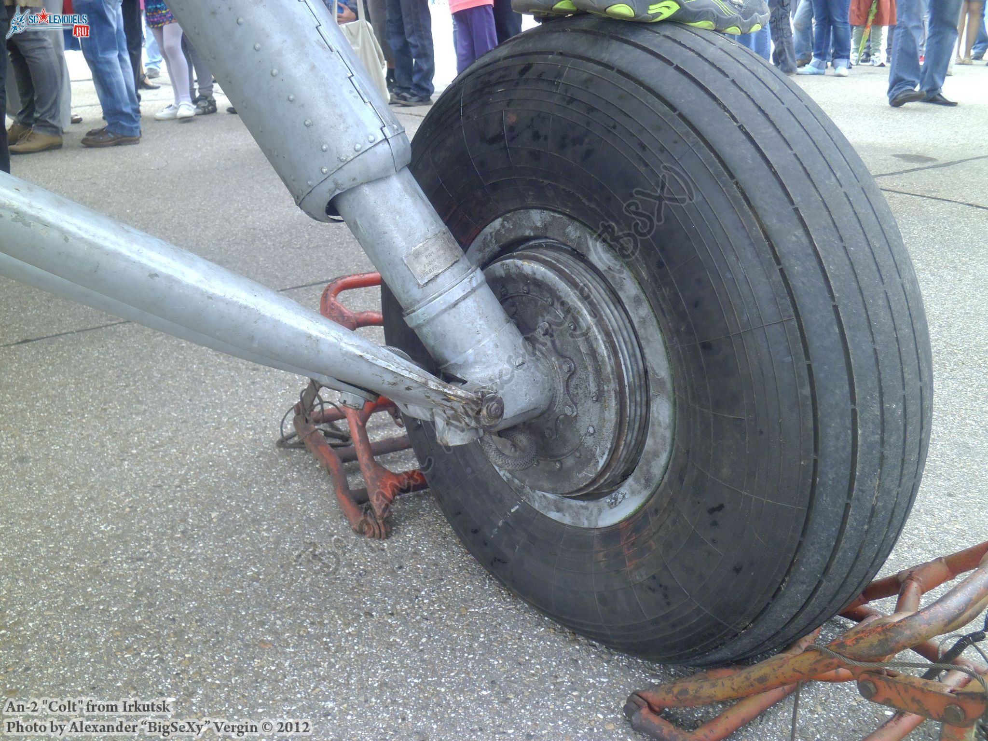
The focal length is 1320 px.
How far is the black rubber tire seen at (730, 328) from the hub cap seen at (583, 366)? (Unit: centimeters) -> Approximately 21.5 centimeters
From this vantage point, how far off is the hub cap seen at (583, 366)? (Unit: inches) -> Approximately 67.0 inches
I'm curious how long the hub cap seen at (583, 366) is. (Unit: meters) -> Approximately 0.409 meters
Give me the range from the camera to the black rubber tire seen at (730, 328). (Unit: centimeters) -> Approximately 157.5 centimeters
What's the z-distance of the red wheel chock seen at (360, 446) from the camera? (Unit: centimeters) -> Approximately 197.7 centimeters
